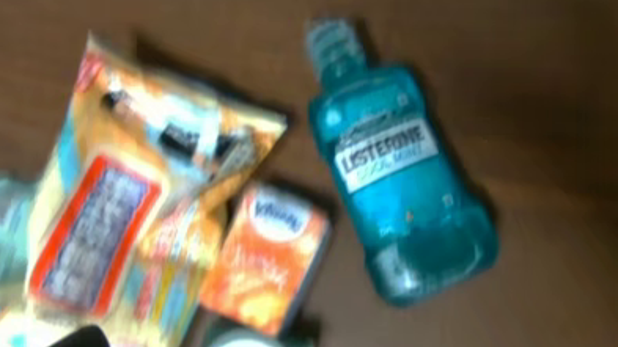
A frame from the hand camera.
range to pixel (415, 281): 27.1 cm
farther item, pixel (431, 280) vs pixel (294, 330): Pixel (294, 330)
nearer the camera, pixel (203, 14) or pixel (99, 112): Pixel (99, 112)
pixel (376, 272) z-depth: 28.2 cm
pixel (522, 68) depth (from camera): 31.9 cm
